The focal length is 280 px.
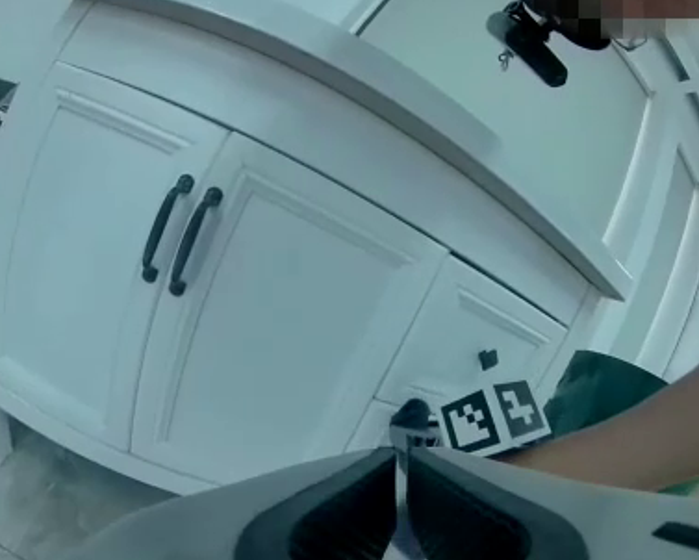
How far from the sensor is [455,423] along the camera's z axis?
0.753 ft

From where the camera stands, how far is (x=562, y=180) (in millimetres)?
1062

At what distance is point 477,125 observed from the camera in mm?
290

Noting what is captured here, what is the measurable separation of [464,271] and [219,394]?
35.3cm

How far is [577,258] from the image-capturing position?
358 millimetres

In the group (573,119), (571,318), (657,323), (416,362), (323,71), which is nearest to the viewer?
(323,71)

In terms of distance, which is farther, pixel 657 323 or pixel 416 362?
pixel 657 323

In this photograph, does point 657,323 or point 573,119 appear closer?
point 573,119

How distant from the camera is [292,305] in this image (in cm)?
32.7

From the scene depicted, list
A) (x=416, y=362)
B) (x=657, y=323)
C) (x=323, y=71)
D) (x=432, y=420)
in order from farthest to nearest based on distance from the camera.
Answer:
(x=657, y=323), (x=416, y=362), (x=432, y=420), (x=323, y=71)

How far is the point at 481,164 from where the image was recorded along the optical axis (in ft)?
0.980

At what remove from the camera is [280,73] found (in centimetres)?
28.5

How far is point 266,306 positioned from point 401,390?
0.211m

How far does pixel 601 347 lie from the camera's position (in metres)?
1.052

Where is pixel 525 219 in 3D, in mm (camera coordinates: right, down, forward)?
(245, -92, 349)

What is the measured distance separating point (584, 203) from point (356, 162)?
1414mm

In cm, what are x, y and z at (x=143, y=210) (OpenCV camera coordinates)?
(-23.0, -8.1, 28.6)

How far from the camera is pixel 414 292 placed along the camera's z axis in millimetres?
347

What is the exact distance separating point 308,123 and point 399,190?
0.128 m

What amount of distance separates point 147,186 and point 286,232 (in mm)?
167

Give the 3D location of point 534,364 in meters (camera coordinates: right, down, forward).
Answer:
(0.316, 0.142, 0.403)

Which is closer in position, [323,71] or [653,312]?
[323,71]
